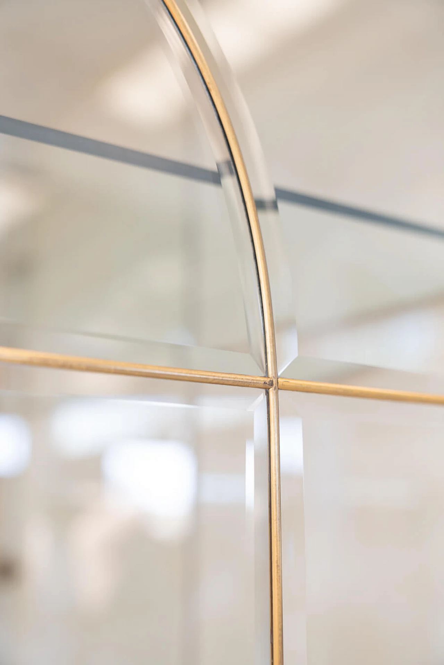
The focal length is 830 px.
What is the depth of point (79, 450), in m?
0.360
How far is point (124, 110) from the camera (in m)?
0.401
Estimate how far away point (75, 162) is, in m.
0.386
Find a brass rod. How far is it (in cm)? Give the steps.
Position in the image: (264, 312)
Opposite edges: (171, 0), (283, 661)
Apparent size = sqrt((283 - 171)**2 + (661 - 0)**2) = 670 px
True size ~ 33.0 cm
Depth = focal length * true size / apparent size = 830 * 33.0 / 670 = 40.9 cm
